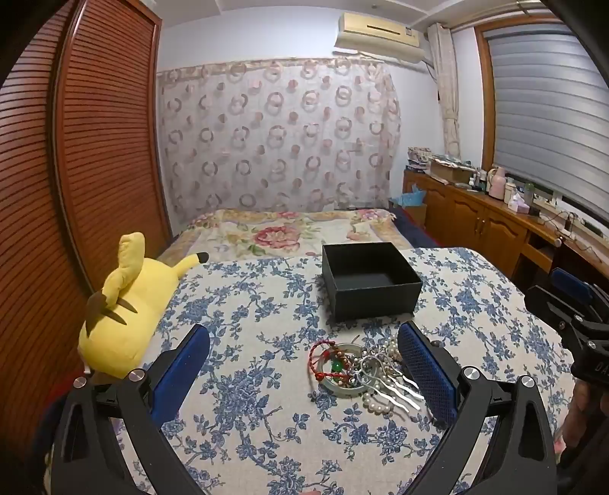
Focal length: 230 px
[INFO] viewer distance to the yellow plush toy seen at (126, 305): 0.46 meters
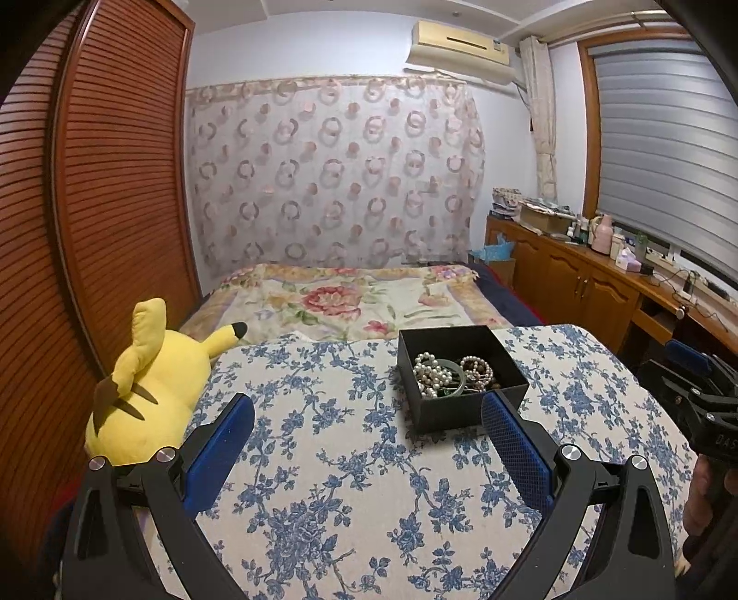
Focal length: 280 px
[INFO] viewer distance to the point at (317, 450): 0.27 meters
